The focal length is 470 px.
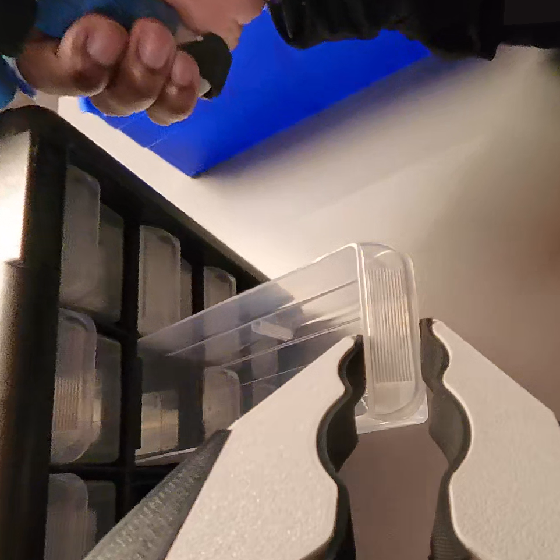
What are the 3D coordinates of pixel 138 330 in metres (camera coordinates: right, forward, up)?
(-0.060, 0.234, -0.027)

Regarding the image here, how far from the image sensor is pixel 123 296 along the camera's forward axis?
236mm

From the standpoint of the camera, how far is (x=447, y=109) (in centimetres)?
38.4

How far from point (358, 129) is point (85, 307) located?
28.4 centimetres

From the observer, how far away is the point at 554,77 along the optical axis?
34.9 centimetres

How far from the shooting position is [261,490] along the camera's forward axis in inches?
3.06

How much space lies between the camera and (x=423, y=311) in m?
0.328

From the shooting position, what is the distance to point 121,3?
0.244m

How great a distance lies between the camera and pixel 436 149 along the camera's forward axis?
0.374 meters

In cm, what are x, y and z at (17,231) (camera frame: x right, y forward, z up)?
(-8.2, 18.8, 1.1)

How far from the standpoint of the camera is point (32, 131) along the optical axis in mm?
206

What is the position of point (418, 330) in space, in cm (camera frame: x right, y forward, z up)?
(4.2, 13.6, -1.6)

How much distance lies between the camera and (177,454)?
224 mm
